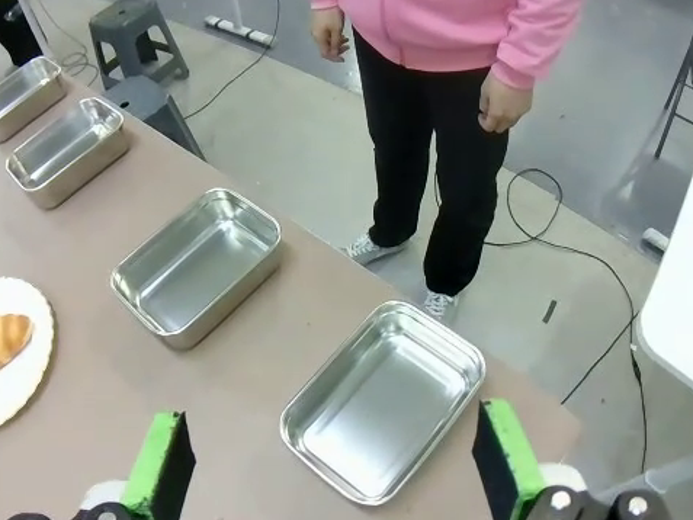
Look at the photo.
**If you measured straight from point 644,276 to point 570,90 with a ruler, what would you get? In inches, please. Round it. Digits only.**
39

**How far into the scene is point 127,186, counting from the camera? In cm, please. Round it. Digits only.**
71

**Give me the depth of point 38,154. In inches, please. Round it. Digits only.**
29

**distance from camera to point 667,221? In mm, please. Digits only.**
1729

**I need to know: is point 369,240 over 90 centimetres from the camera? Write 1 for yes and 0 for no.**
1

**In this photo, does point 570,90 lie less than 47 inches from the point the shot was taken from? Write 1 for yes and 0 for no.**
0

